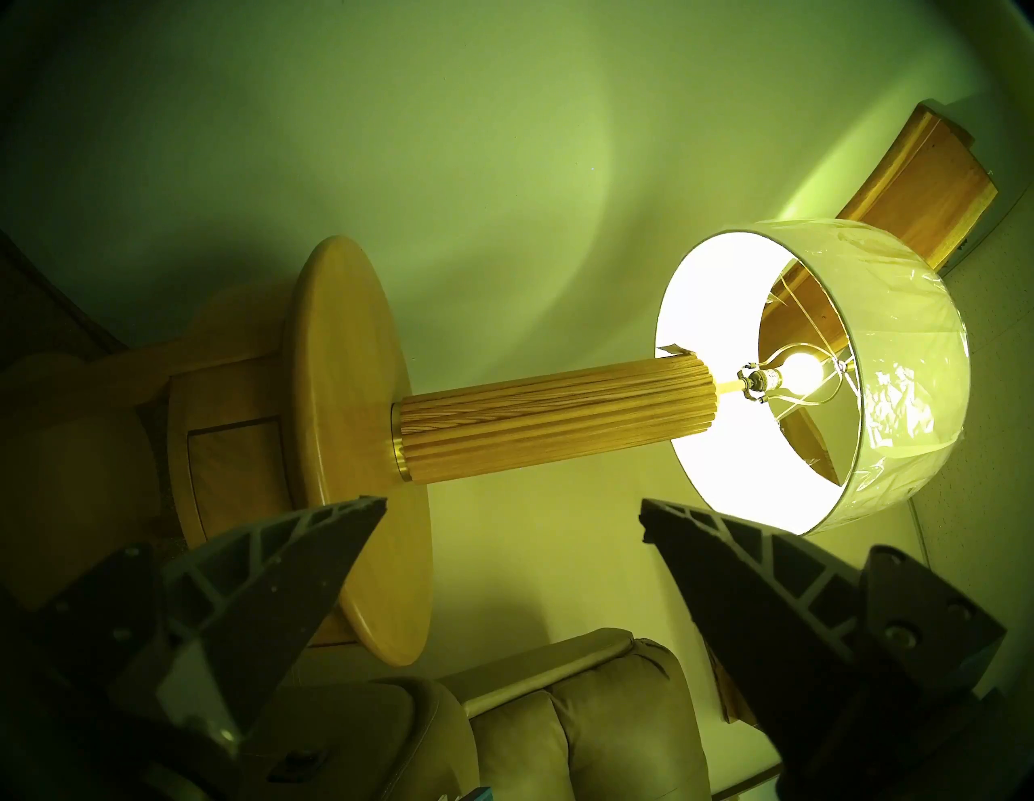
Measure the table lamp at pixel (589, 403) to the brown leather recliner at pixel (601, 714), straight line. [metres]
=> 0.602 m.
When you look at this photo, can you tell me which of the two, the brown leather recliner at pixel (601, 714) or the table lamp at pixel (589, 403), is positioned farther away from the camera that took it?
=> The brown leather recliner.
